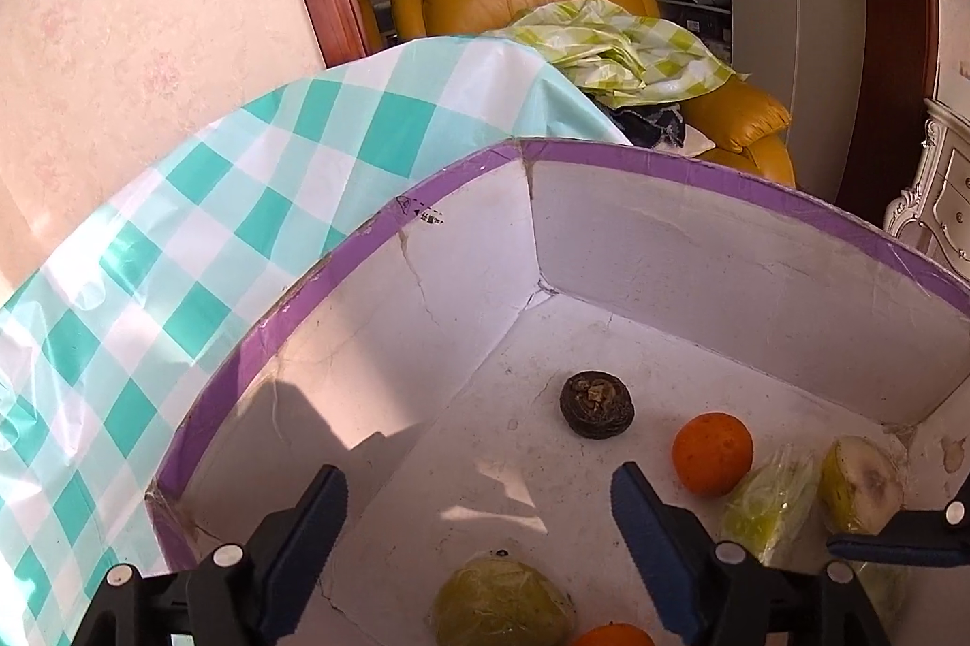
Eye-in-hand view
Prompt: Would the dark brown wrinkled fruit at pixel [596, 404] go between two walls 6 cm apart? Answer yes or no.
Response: Yes.

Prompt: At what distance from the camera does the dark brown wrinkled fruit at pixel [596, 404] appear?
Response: Roughly 20.4 cm.

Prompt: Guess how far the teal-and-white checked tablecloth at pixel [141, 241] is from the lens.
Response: Roughly 30.2 cm.

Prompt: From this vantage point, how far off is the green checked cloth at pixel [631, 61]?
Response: Roughly 73.2 cm.

